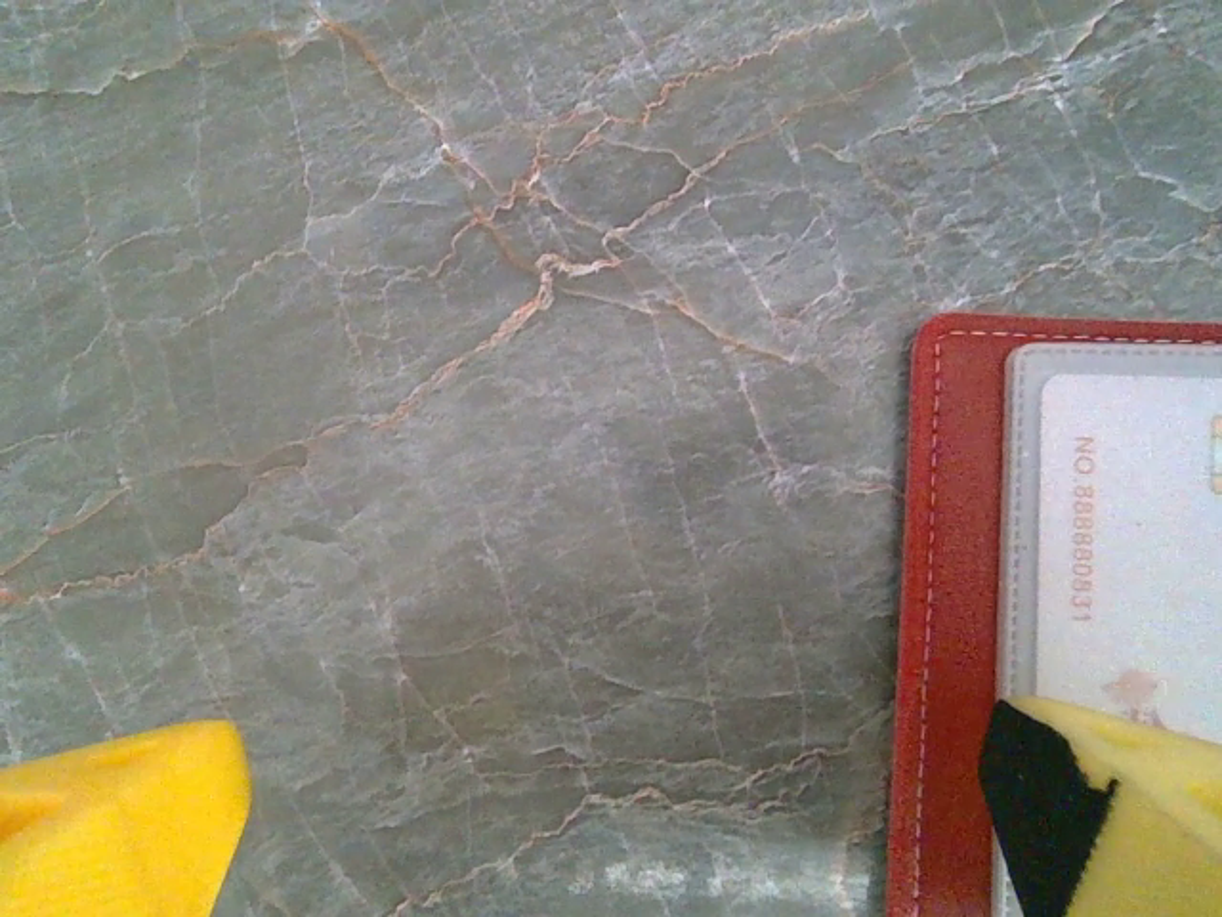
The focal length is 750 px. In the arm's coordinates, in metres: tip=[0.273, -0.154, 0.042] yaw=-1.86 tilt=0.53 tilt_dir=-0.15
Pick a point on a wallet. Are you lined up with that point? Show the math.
Wallet: at (940, 831)
Going straight down, the gripper lands at: (630, 680)
Gap right in the picture: about 0.047 m
Gap up in the picture: about -0.021 m
Picture right, in the arm's axes = (cos(yaw), sin(yaw)) = (cos(-1.86), sin(-1.86)) = (-0.285, -0.958)
Picture up, in the arm's axes = (-sin(yaw), cos(yaw)) = (0.958, -0.285)
Move = gap right * picture right + gap up * picture up = 0.047 * (-0.285, -0.958) + (-0.021) * (0.958, -0.285) = (-0.034, -0.039) m
New position = tip + move = (0.273, -0.154) + (-0.034, -0.039) = (0.239, -0.193) m
Length of the move = sqrt((-0.034)^2 + (-0.039)^2) = 0.052 m
Lined up (within 0.02 m)? 0.052 >= 0.02, so no
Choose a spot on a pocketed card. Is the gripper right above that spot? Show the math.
Pocketed card: at (1110, 625)
Going straight down, the gripper lands at: (630, 680)
Gap right in the picture: about 0.070 m
Gap up in the picture: about 0.010 m
Picture right, in the arm's axes = (cos(yaw), sin(yaw)) = (cos(-1.86), sin(-1.86)) = (-0.285, -0.958)
Picture up, in the arm's axes = (-sin(yaw), cos(yaw)) = (0.958, -0.285)
Move = gap right * picture right + gap up * picture up = 0.070 * (-0.285, -0.958) + 0.010 * (0.958, -0.285) = (-0.010, -0.070) m
New position = tip + move = (0.273, -0.154) + (-0.010, -0.070) = (0.263, -0.224) m
Length of the move = sqrt((-0.010)^2 + (-0.070)^2) = 0.071 m
Lined up (within 0.02 m)? 0.071 >= 0.02, so no
